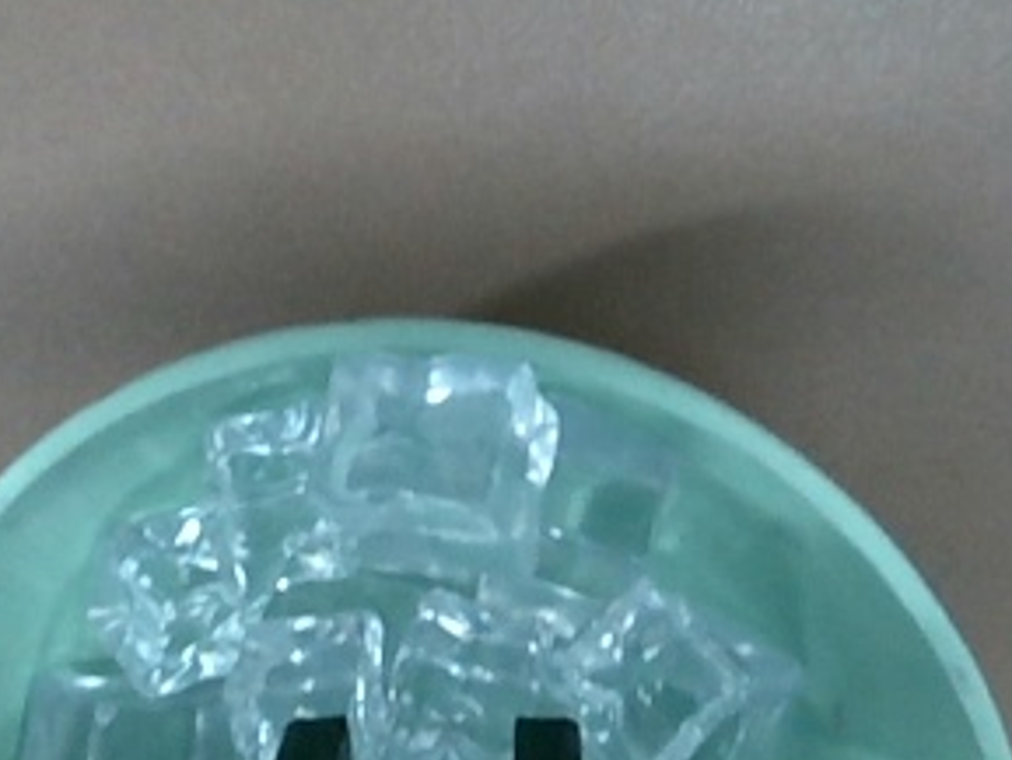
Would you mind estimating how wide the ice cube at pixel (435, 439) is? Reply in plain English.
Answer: Roughly 2.7 cm.
